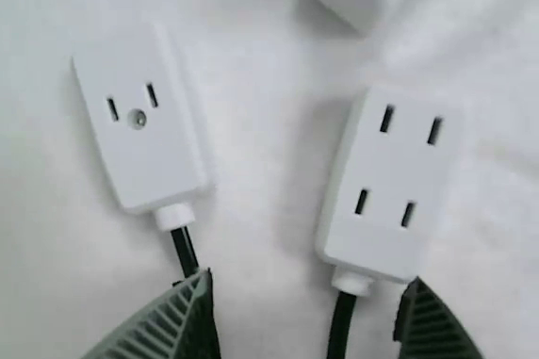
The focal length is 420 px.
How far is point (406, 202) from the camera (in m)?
0.116
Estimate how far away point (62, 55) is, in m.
0.137
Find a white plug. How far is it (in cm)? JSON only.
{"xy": [400, 145], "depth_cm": 11.6}
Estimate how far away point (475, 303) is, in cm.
12.6
